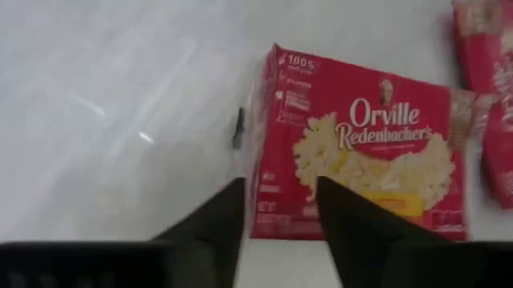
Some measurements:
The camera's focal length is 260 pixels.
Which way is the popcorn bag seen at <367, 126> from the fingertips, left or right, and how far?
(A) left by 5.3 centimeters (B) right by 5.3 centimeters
(B)
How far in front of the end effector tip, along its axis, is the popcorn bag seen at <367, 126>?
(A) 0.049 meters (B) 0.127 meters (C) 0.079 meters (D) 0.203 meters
(A)
